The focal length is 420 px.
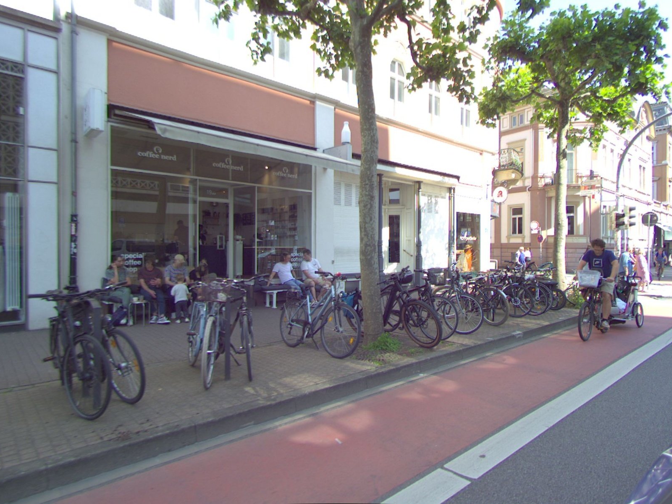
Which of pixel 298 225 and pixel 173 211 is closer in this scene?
pixel 298 225

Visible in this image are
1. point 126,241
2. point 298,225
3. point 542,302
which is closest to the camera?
point 542,302

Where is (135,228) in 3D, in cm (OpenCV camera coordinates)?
(-663, -75, 1385)

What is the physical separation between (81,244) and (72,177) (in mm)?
1219

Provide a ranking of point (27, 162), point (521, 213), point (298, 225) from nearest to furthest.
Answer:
point (27, 162), point (298, 225), point (521, 213)

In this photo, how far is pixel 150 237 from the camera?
46.4 feet

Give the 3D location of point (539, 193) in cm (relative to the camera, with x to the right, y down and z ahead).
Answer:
(1450, -398, 2939)

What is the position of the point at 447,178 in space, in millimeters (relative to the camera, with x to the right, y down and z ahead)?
(4289, -2734, 15947)

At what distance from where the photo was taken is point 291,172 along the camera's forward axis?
13587mm

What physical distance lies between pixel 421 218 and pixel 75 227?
442 inches

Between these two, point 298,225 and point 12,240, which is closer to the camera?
point 12,240

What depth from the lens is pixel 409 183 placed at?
1560 centimetres

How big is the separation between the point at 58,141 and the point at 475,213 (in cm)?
1560

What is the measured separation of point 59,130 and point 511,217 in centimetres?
3097

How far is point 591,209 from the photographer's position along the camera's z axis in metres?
29.0

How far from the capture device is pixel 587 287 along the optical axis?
758cm

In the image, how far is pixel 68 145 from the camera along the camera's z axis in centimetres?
786

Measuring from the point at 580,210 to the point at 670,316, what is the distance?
22159mm

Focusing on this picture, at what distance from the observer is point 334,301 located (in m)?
5.72

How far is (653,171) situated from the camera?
39.7 m

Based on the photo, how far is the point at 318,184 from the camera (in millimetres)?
11897

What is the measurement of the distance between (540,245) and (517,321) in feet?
77.9

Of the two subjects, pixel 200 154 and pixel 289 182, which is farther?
pixel 200 154
